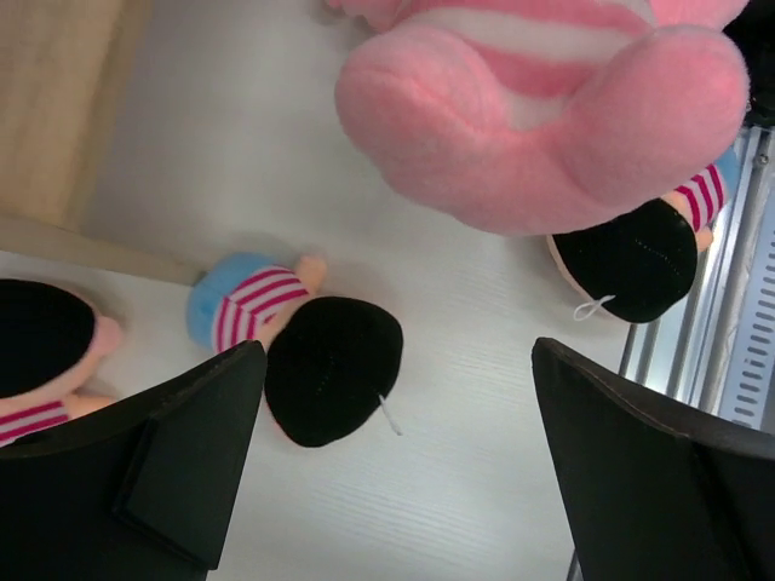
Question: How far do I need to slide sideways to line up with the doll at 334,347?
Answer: Left 43 mm

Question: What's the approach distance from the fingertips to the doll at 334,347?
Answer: About 101 mm

